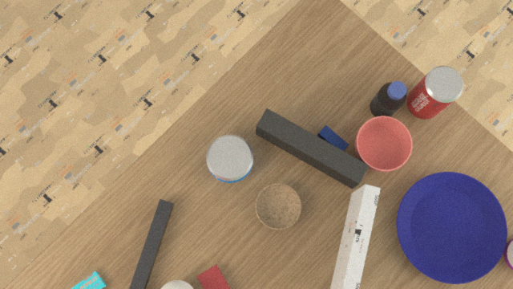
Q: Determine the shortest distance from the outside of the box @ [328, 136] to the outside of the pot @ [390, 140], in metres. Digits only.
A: 0.01
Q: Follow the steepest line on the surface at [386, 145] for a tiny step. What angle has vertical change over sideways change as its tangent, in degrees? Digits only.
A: 0
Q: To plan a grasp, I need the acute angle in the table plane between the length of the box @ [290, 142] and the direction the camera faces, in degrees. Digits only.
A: 65
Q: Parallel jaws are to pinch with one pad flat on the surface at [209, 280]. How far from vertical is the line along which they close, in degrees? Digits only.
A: 0
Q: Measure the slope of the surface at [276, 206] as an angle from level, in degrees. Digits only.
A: 0
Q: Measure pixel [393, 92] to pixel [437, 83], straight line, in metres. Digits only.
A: 0.07
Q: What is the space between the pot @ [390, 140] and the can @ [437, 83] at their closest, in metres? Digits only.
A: 0.04
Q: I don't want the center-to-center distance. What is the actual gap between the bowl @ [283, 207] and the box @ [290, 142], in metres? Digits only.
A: 0.06
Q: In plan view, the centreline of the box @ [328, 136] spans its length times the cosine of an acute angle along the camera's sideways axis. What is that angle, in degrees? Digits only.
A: 42
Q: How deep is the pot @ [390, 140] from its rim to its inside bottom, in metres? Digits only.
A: 0.04
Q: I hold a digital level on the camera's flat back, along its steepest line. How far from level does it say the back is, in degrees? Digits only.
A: 12
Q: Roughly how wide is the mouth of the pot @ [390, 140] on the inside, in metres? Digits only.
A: 0.10
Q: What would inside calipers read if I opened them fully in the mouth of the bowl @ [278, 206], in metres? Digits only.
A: 0.08
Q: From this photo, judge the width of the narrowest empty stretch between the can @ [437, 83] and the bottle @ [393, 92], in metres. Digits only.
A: 0.02
